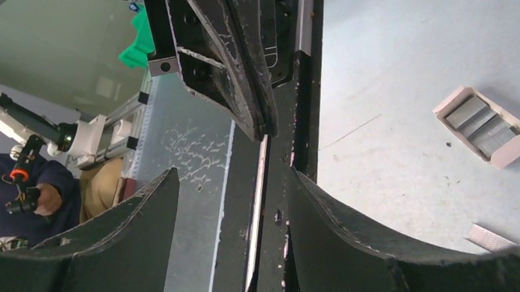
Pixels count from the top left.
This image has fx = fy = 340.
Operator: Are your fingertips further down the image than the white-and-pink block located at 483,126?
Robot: yes
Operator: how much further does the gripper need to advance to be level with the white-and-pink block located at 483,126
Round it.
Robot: 8 cm
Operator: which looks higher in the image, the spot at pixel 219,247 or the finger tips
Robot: the finger tips
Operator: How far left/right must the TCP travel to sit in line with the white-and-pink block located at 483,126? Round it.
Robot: right: 18 cm
